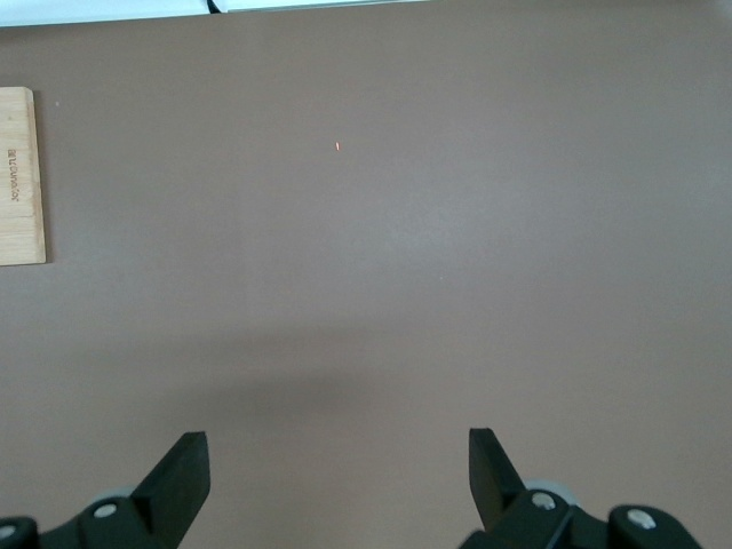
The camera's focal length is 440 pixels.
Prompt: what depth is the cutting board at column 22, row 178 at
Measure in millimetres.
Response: 595 millimetres.

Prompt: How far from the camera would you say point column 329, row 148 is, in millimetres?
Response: 610 millimetres.

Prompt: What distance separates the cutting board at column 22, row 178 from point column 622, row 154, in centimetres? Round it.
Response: 82 centimetres.

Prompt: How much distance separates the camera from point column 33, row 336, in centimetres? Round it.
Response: 61 centimetres.

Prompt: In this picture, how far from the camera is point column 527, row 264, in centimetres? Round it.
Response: 61 centimetres.

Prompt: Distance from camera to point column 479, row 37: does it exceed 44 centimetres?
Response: Yes.

